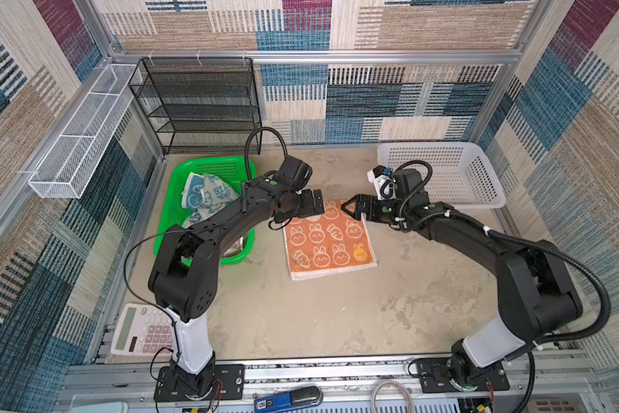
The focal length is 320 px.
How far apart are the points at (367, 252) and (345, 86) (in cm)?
54.0
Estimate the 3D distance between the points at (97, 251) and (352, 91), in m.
0.904
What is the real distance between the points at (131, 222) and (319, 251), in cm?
62.8
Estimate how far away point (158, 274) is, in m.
0.516
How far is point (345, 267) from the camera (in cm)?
92.4
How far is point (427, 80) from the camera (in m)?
1.065
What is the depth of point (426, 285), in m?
0.893
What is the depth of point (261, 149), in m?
1.117
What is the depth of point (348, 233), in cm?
99.0
